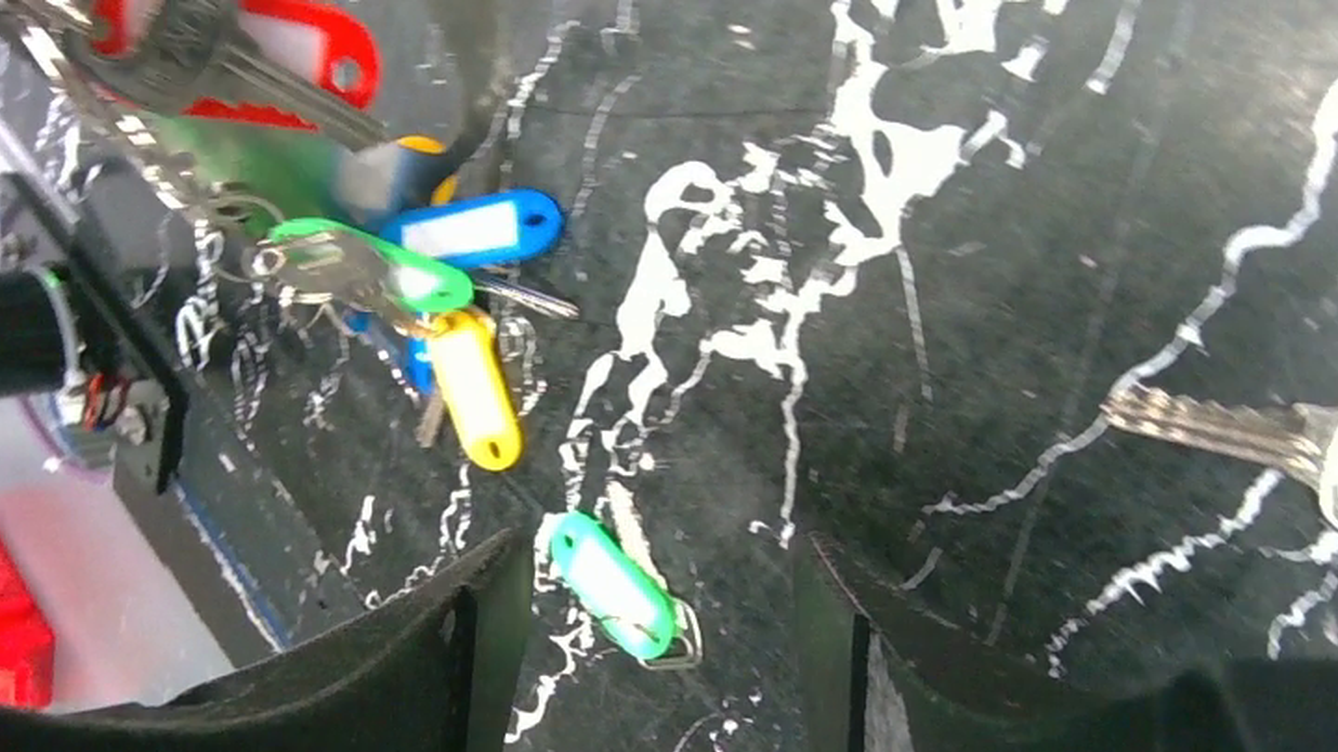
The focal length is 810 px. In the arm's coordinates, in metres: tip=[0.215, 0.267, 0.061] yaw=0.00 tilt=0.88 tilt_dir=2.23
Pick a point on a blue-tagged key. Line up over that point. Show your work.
Blue-tagged key: at (493, 231)
Spot straight below the gripper: (787, 493)
Error right in the image ≈ -0.080 m
Error up in the image ≈ 0.061 m
Image right, in the arm's axes = (cos(yaw), sin(yaw)) = (cos(0.00), sin(0.00)) = (1.000, 0.000)
Image up, in the arm's axes = (-sin(yaw), cos(yaw)) = (0.000, 1.000)
Move = error right × image right + error up × image up = -0.080 × (1.000, 0.000) + 0.061 × (0.000, 1.000) = (-0.080, 0.061) m
Goal = tip + move = (0.215, 0.267) + (-0.080, 0.061) = (0.135, 0.328) m
Distance to move = √((-0.080)² + 0.061²) = 0.101 m
Lined up before the move (within 0.02 m)? 0.101 ≥ 0.02, so no
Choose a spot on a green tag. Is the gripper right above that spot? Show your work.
Green tag: at (433, 283)
Spot straight below the gripper: (787, 493)
Error right in the image ≈ -0.099 m
Error up in the image ≈ 0.048 m
Image right, in the arm's axes = (cos(yaw), sin(yaw)) = (cos(0.00), sin(0.00)) = (1.000, 0.000)
Image up, in the arm's axes = (-sin(yaw), cos(yaw)) = (0.000, 1.000)
Move = error right × image right + error up × image up = -0.099 × (1.000, 0.000) + 0.048 × (0.000, 1.000) = (-0.099, 0.048) m
Goal = tip + move = (0.215, 0.267) + (-0.099, 0.048) = (0.116, 0.315) m
Distance to move = √((-0.099)² + 0.048²) = 0.110 m
Lined up (within 0.02 m)? 0.110 ≥ 0.02, so no
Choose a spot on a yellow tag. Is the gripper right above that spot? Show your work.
Yellow tag: at (459, 351)
Spot straight below the gripper: (787, 493)
Error right in the image ≈ -0.102 m
Error up in the image ≈ 0.028 m
Image right, in the arm's axes = (cos(yaw), sin(yaw)) = (cos(0.00), sin(0.00)) = (1.000, 0.000)
Image up, in the arm's axes = (-sin(yaw), cos(yaw)) = (0.000, 1.000)
Move = error right × image right + error up × image up = -0.102 × (1.000, 0.000) + 0.028 × (0.000, 1.000) = (-0.102, 0.028) m
Goal = tip + move = (0.215, 0.267) + (-0.102, 0.028) = (0.113, 0.295) m
Distance to move = √((-0.102)² + 0.028²) = 0.106 m
Lined up (within 0.02 m)? 0.106 ≥ 0.02, so no
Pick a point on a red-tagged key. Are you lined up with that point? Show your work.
Red-tagged key: at (318, 41)
Spot straight below the gripper: (787, 493)
Error right in the image ≈ -0.114 m
Error up in the image ≈ 0.107 m
Image right, in the arm's axes = (cos(yaw), sin(yaw)) = (cos(0.00), sin(0.00)) = (1.000, 0.000)
Image up, in the arm's axes = (-sin(yaw), cos(yaw)) = (0.000, 1.000)
Move = error right × image right + error up × image up = -0.114 × (1.000, 0.000) + 0.107 × (0.000, 1.000) = (-0.114, 0.107) m
Goal = tip + move = (0.215, 0.267) + (-0.114, 0.107) = (0.101, 0.374) m
Distance to move = √((-0.114)² + 0.107²) = 0.156 m
Lined up (within 0.02 m)? 0.156 ≥ 0.02, so no
